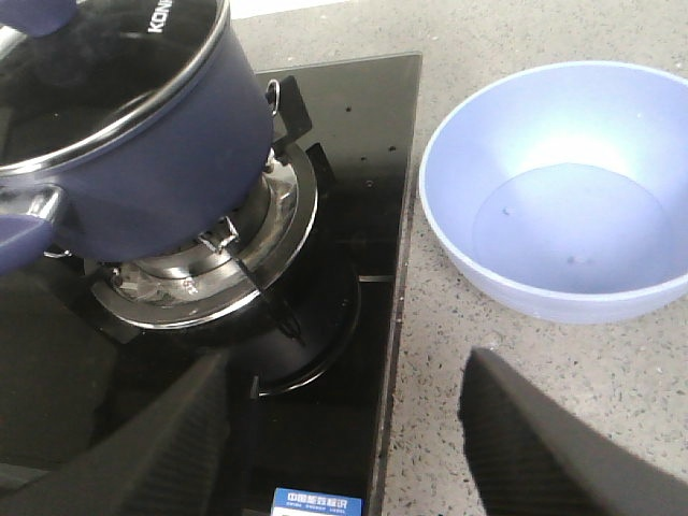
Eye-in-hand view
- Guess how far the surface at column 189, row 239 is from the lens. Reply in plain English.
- It's 11.7 inches away.
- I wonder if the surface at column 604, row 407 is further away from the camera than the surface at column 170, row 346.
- no
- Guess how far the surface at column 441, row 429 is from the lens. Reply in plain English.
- Looks like 10.7 inches.
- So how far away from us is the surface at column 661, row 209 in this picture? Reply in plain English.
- 11.7 inches.
